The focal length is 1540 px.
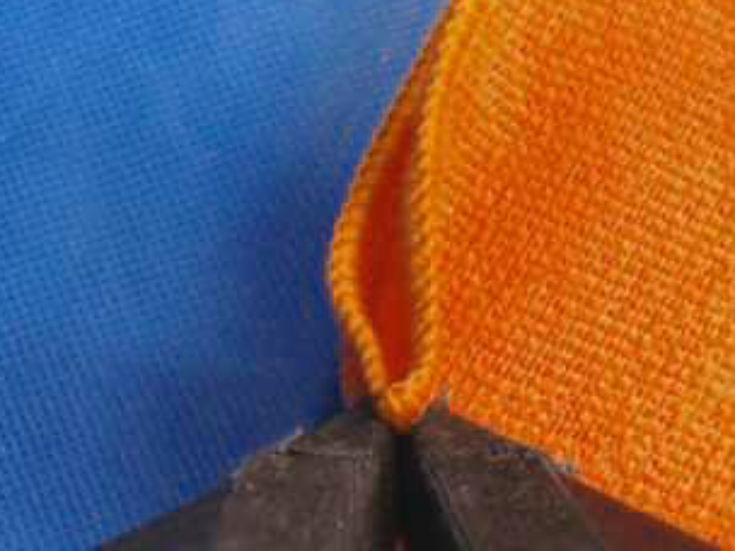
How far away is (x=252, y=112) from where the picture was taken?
0.637 ft

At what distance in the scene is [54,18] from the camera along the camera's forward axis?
20.1 cm

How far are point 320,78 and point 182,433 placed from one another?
4.9 centimetres

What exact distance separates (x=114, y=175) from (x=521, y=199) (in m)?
0.051

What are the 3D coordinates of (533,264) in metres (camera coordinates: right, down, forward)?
(0.019, -0.001, 0.180)

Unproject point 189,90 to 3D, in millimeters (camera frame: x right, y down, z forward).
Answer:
(-22, -23, 196)

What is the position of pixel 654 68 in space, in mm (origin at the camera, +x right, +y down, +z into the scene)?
(34, -25, 186)

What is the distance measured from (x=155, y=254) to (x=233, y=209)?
0.036 ft

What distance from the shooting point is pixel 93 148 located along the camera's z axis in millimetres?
194

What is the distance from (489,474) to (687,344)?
0.203ft

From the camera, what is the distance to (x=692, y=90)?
0.185m

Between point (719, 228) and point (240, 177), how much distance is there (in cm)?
5.8

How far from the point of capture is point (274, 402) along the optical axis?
17.8 cm

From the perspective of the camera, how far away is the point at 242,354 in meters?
0.182

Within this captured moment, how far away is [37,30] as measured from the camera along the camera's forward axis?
0.201 meters

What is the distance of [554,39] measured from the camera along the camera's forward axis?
187mm

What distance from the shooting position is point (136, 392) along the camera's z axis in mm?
181
